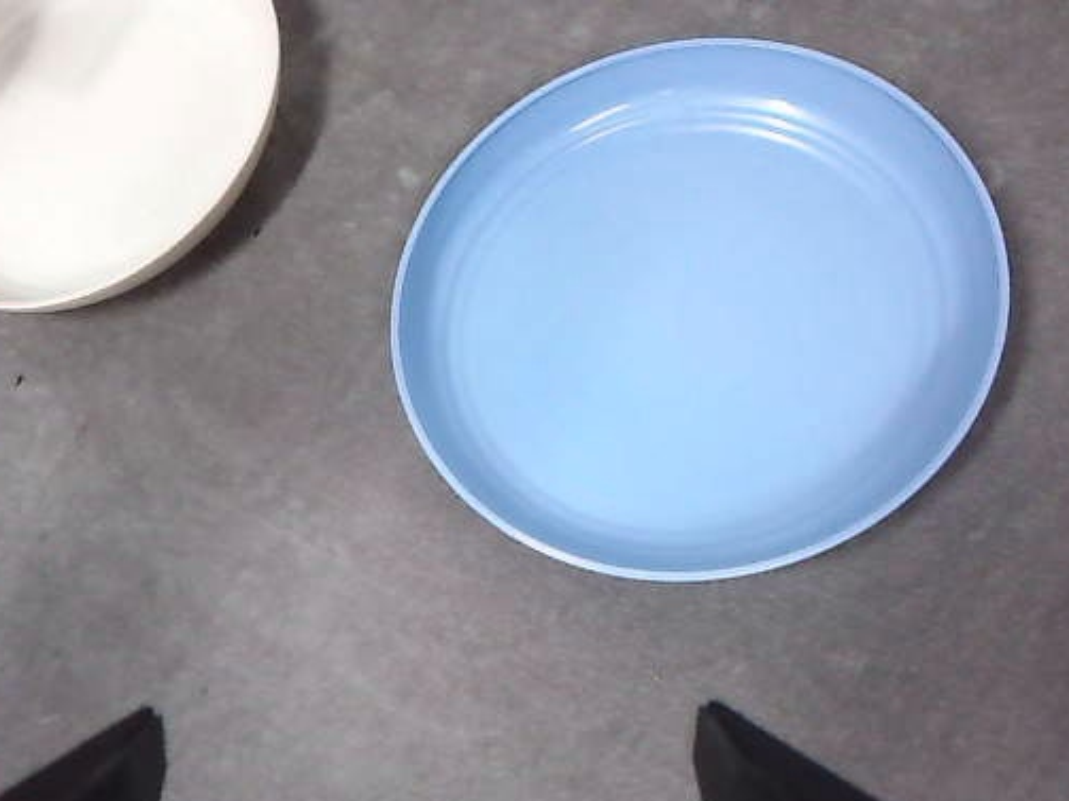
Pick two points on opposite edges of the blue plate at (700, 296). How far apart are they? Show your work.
Actual size: about 19.9 cm
Edge pixels: (392, 310), (1010, 310)
Size in pixels = 1010 - 392 = 618 px
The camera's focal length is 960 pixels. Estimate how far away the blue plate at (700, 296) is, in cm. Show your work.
Distance = focal length * actual size / size in pixels = 960 * 19.9 / 618 = 30.9 cm
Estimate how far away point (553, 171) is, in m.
0.37
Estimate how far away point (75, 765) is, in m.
0.10
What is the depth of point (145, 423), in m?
0.39
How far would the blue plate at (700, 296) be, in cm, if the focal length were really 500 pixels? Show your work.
Distance = focal length * actual size / size in pixels = 500 * 19.9 / 618 = 16.1 cm
